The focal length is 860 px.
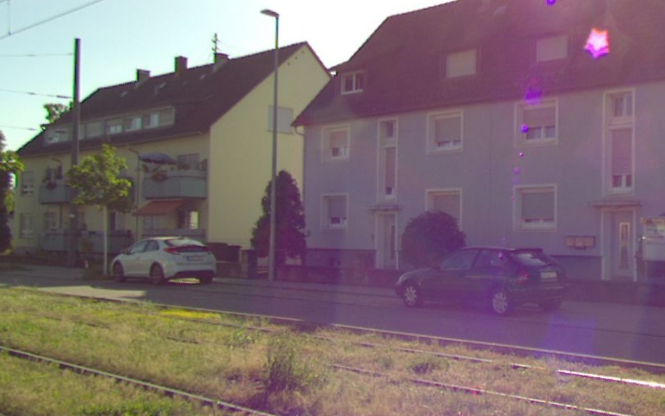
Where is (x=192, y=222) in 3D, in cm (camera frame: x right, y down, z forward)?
(-695, 71, 4614)

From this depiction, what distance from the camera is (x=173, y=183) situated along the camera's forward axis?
4444 centimetres

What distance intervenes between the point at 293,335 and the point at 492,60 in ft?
69.7

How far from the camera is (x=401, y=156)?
33128 millimetres

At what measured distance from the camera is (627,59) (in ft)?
83.1

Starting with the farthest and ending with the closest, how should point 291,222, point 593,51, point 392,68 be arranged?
1. point 392,68
2. point 291,222
3. point 593,51

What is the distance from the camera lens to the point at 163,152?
158ft

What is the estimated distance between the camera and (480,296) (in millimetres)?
16921

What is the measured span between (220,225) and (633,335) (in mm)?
32852

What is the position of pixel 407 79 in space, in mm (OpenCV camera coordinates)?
(3069, -5050, 34827)

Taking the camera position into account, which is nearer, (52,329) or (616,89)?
(52,329)

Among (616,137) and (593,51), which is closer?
(616,137)

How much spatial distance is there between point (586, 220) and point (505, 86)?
5.75 m

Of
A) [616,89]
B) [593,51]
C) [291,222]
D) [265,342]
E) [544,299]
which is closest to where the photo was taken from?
[265,342]

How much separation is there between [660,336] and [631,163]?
12.3 m

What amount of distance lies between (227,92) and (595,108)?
26.5 meters

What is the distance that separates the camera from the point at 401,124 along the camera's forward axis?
3319 centimetres

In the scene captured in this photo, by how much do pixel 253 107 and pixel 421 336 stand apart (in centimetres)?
3429

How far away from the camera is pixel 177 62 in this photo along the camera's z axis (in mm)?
56964

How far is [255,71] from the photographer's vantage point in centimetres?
4893

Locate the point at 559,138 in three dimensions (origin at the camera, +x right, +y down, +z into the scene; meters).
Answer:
(7.33, -2.20, 27.02)

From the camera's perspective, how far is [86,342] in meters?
11.9

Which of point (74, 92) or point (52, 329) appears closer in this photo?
point (52, 329)
